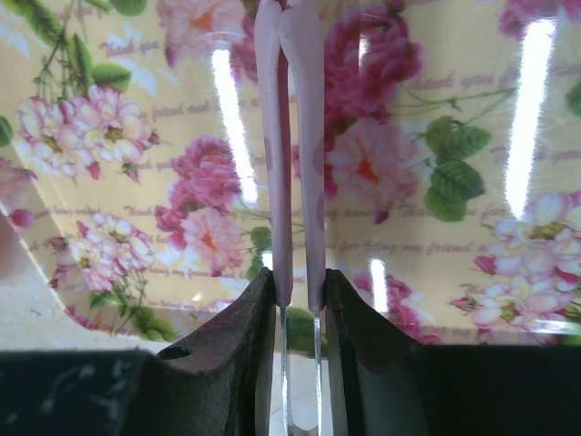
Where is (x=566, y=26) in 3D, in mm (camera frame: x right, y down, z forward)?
(73, -50, 98)

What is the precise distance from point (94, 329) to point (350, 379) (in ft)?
0.672

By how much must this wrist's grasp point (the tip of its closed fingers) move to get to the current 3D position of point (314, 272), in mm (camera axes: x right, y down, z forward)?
(3, -3, -16)

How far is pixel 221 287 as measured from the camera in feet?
0.640

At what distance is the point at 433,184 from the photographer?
131mm

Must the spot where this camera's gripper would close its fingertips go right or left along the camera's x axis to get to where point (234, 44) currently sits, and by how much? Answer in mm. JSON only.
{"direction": "left", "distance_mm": 24}

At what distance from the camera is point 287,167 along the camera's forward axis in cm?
11.8

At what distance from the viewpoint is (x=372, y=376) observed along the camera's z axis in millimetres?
44

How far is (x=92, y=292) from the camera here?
9.24 inches

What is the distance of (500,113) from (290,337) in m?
0.133

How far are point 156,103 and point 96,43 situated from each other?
30 millimetres

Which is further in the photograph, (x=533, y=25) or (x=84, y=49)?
(x=84, y=49)

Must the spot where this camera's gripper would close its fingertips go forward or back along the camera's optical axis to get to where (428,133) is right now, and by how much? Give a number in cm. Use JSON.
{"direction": "back", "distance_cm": 2.5}

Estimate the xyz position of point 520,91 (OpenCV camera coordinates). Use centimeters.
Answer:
(6.7, -3.7, 10.9)

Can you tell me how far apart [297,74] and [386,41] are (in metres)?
0.034

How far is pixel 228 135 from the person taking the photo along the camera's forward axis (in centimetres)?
15.0

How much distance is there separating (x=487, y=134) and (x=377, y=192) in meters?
0.041

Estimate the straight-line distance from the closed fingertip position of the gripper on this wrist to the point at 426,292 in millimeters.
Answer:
50

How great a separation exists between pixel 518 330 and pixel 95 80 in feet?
0.634

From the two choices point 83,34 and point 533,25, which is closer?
point 533,25

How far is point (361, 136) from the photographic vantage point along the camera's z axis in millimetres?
132

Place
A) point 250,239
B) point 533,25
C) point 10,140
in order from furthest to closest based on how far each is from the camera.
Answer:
point 10,140 → point 250,239 → point 533,25

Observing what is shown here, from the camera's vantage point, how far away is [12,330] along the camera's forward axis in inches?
11.71

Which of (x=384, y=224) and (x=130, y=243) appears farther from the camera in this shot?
(x=130, y=243)

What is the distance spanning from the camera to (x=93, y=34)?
149 millimetres

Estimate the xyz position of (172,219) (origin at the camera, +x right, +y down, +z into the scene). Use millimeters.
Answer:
(-54, 1, 182)

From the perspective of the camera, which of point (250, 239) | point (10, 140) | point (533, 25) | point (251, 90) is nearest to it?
point (533, 25)
